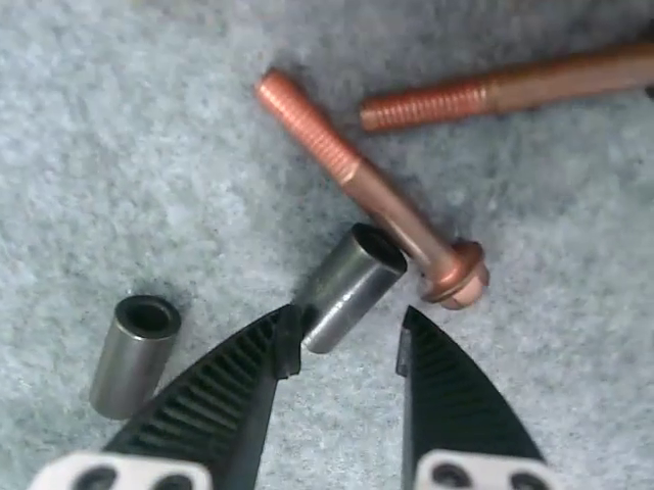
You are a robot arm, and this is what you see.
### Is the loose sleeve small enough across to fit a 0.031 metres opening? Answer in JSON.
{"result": true}

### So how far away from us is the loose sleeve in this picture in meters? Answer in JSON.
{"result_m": 0.110}

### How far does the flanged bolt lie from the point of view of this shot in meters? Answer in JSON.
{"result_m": 0.109}

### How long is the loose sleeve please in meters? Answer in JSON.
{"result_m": 0.032}

